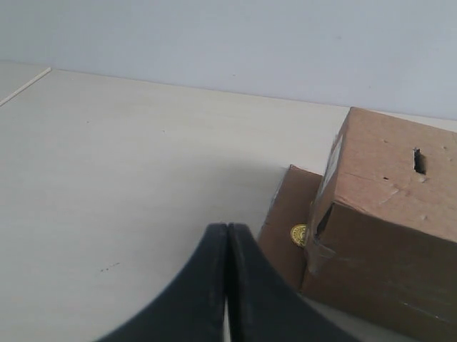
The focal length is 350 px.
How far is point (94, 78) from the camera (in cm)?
67.7
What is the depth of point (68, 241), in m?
0.35
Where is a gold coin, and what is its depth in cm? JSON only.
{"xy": [298, 231], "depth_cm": 38.1}
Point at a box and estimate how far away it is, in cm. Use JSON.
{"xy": [381, 238], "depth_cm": 26.3}
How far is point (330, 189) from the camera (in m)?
0.30
